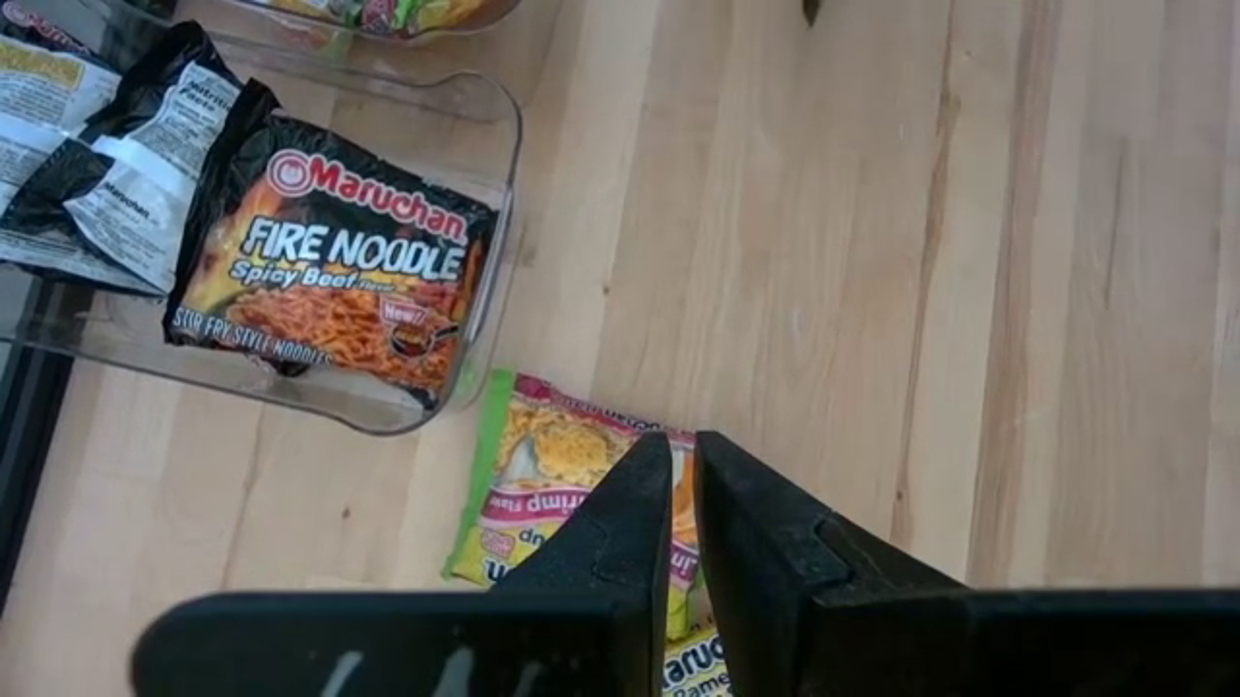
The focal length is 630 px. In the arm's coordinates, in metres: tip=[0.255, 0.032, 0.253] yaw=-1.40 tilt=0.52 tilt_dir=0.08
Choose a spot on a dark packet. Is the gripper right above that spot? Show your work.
Dark packet: at (105, 196)
Spot straight below the gripper: (622, 461)
Gap right in the image ≈ -0.239 m
Gap up in the image ≈ 0.117 m
Image right, in the arm's axes = (cos(yaw), sin(yaw)) = (cos(-1.40), sin(-1.40)) = (0.170, -0.985)
Image up, in the arm's axes = (-sin(yaw), cos(yaw)) = (0.985, 0.170)
Move = gap right × image right + gap up × image up = -0.239 × (0.170, -0.985) + 0.117 × (0.985, 0.170) = (0.075, 0.255) m
New position = tip + move = (0.255, 0.032) + (0.075, 0.255) = (0.330, 0.287) m
Distance to move = √(0.075² + 0.255²) = 0.266 m
Lined up (within 0.02 m)? 0.266 ≥ 0.02, so no
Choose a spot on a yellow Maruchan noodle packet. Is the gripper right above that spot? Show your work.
Yellow Maruchan noodle packet: at (553, 442)
Spot straight below the gripper: (622, 461)
Gap right in the image ≈ -0.039 m
Gap up in the image ≈ 0.010 m
Image right, in the arm's axes = (cos(yaw), sin(yaw)) = (cos(-1.40), sin(-1.40)) = (0.170, -0.985)
Image up, in the arm's axes = (-sin(yaw), cos(yaw)) = (0.985, 0.170)
Move = gap right × image right + gap up × image up = -0.039 × (0.170, -0.985) + 0.010 × (0.985, 0.170) = (0.003, 0.040) m
New position = tip + move = (0.255, 0.032) + (0.003, 0.040) = (0.258, 0.072) m
Distance to move = √(0.003² + 0.040²) = 0.040 m
Lined up (within 0.02 m)? 0.040 ≥ 0.02, so no
